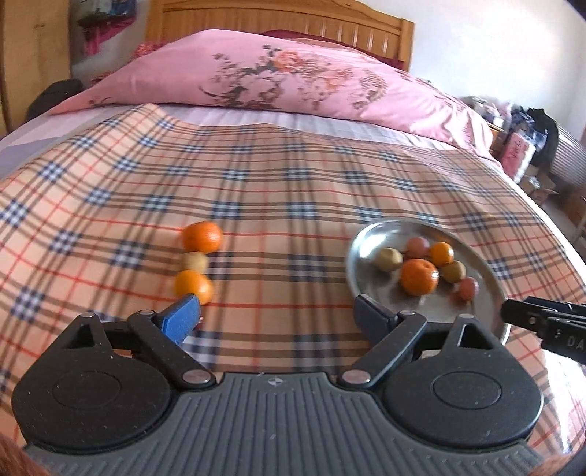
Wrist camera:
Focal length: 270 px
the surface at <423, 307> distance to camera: 25.7 cm
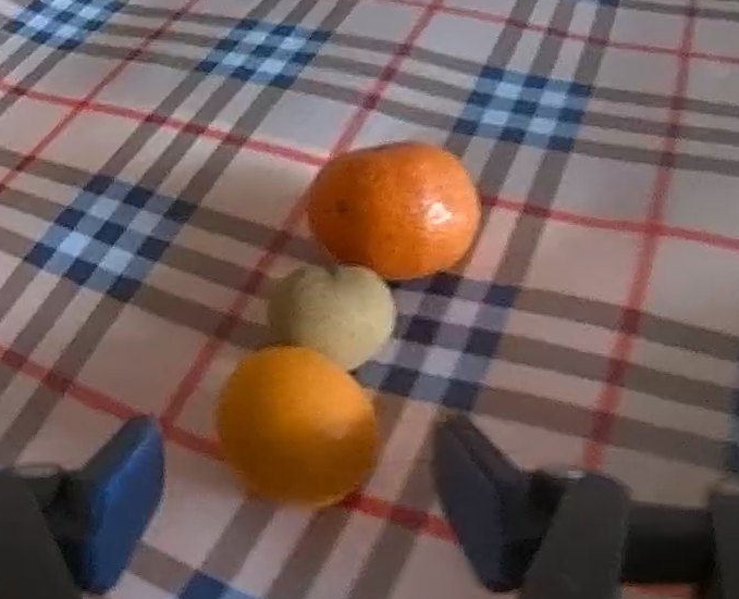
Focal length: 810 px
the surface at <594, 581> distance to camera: 7.2 cm
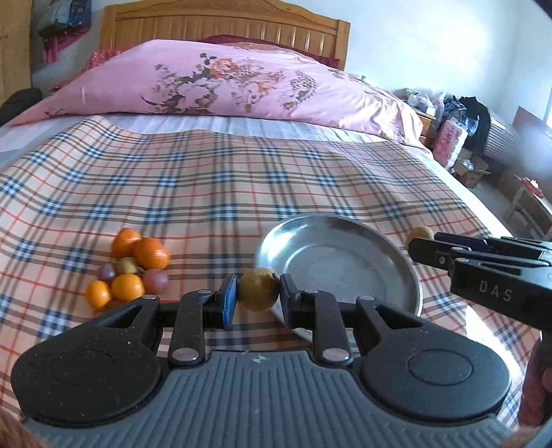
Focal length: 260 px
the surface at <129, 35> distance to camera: 140.5 cm
